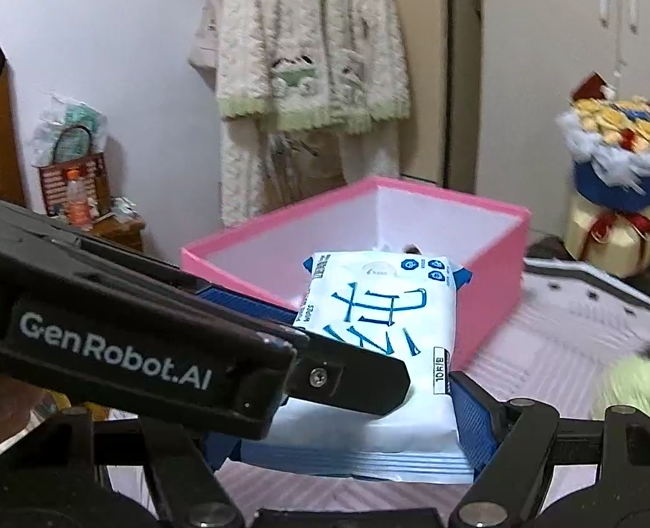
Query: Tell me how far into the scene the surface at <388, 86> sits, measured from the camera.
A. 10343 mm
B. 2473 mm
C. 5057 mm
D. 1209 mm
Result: D.
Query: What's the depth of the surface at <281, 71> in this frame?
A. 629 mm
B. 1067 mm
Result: B.
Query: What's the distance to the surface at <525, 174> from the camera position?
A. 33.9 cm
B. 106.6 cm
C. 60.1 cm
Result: B.
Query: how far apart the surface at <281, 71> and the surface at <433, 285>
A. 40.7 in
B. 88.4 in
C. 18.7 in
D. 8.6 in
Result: A.
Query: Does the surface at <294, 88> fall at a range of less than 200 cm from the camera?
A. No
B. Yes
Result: B.
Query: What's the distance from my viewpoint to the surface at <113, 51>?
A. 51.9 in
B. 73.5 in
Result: A.
